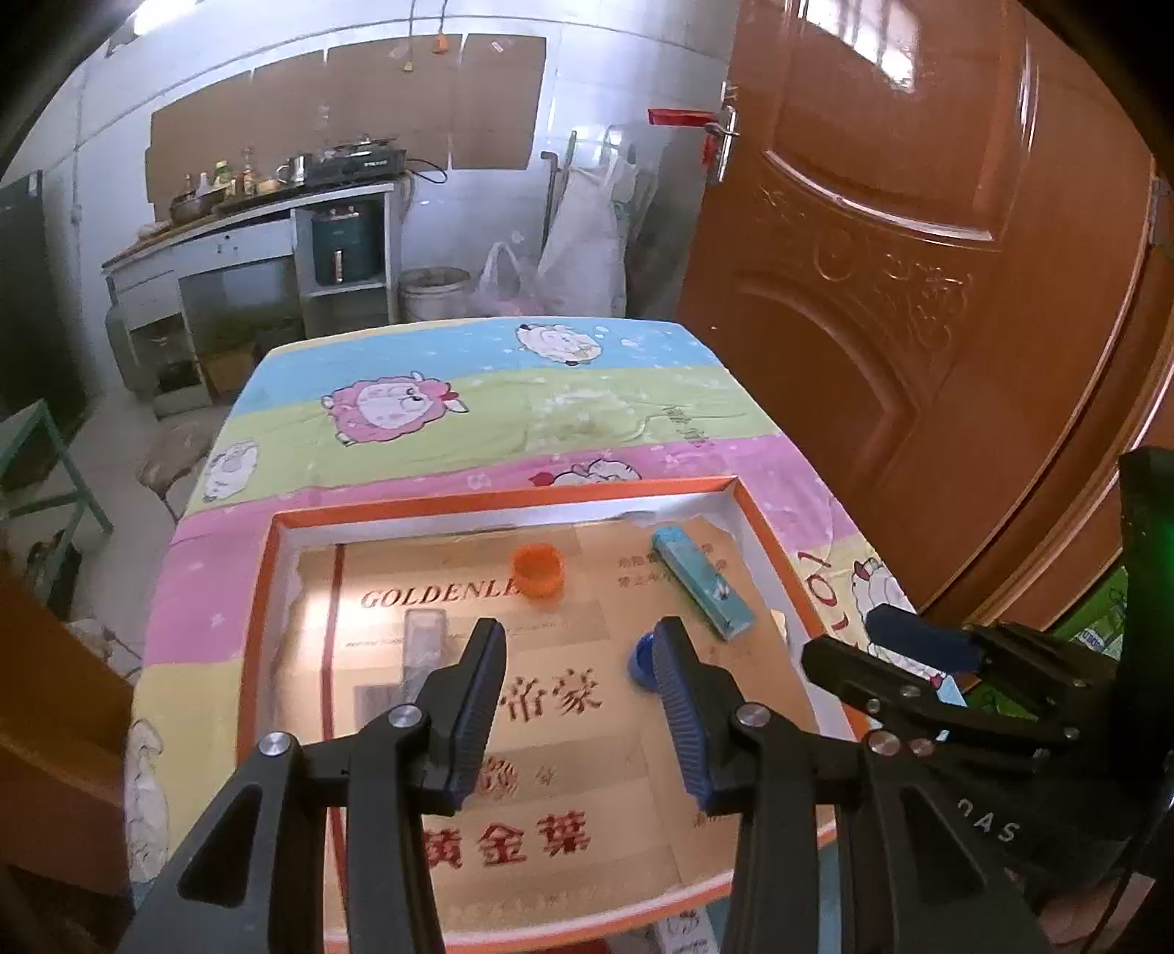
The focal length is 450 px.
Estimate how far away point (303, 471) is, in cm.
29.1
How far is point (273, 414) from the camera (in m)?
0.33
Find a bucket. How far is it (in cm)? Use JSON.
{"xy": [430, 293], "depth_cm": 141.7}
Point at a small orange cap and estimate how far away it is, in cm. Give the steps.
Location: (536, 564)
Endpoints: (512, 570), (564, 570)
Size in the image = 564 - 512 = 52 px
Real size ~ 2.9 cm
Depth = focal length * real size / size in the image = 450 * 2.9 / 52 = 25.1 cm
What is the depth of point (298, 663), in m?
0.19
